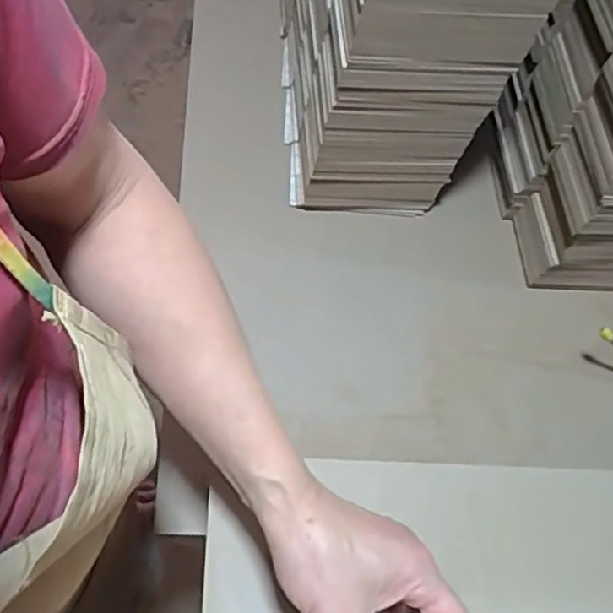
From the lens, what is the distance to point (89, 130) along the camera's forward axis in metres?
0.320

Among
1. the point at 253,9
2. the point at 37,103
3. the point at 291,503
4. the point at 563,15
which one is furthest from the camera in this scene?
the point at 253,9

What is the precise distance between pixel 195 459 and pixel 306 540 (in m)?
0.269

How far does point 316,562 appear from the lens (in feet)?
1.246

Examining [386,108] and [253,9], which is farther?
[253,9]

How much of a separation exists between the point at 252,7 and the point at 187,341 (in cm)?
117.2

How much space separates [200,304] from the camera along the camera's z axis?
0.393 meters

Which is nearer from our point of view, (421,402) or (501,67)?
(501,67)

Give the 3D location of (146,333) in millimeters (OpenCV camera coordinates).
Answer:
(-99, 16, 391)

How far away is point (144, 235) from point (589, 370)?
0.583 meters

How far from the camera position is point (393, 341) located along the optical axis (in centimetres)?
75.1

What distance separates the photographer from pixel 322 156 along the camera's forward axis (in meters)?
0.704

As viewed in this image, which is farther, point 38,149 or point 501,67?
point 501,67

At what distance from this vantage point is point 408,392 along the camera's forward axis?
2.389ft

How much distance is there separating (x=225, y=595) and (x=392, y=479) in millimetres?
160

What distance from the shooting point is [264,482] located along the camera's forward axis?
0.389m

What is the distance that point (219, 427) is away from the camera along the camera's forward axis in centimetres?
39.7

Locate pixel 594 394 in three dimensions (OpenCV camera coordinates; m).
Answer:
(0.321, 0.097, 0.756)

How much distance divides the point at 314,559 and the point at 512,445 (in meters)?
0.394

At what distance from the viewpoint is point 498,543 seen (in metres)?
0.541

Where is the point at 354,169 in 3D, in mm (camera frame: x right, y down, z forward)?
(54, -159, 733)

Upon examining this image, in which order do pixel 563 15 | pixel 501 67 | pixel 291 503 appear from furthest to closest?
1. pixel 563 15
2. pixel 501 67
3. pixel 291 503

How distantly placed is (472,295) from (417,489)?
0.302 meters
